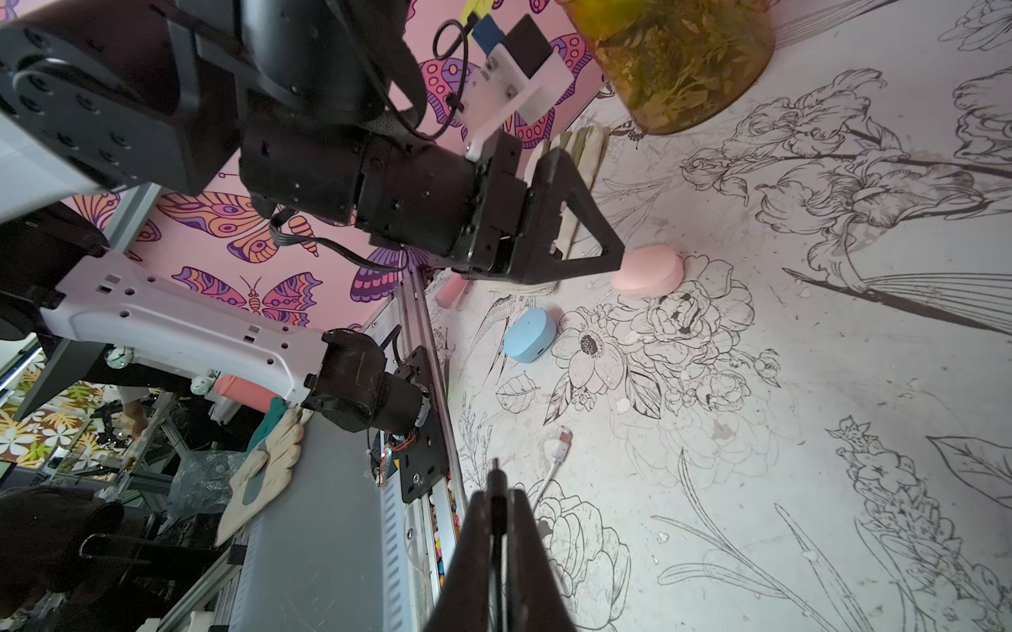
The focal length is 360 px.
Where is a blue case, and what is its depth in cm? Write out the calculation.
Pixel: (528, 338)
Opposite edges: (510, 356), (549, 317)
Apparent size = √((549 − 510)² + (356 − 317)²) = 55 px
True size ≈ 5.6 cm
Distance = focal length × true size / apparent size = 360 × 5.6 / 55 = 36.7 cm
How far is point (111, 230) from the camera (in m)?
0.51
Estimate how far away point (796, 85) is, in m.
0.31
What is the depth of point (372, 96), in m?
0.14
